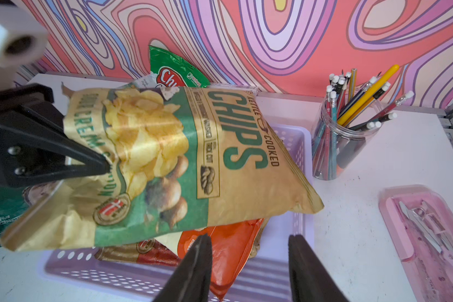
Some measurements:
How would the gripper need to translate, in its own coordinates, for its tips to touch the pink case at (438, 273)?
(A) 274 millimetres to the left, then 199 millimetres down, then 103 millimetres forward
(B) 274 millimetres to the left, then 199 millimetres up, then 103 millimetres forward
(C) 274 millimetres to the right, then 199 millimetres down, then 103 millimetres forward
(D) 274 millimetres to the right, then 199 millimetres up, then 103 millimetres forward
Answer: C
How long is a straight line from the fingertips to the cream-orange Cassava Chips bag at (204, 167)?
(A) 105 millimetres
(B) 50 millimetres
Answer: A
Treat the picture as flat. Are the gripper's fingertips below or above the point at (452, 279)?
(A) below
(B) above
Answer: B
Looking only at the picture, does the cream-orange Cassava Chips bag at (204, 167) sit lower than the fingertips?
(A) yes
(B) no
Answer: B
